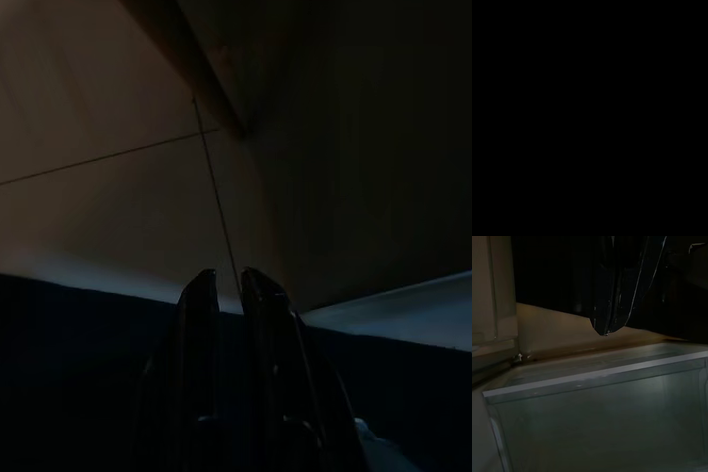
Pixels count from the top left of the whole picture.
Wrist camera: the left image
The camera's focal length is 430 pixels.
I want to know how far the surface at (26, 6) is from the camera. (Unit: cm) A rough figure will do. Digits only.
79
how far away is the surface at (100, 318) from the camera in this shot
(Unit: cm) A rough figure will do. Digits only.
65
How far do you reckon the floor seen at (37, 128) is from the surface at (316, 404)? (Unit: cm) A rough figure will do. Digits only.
80
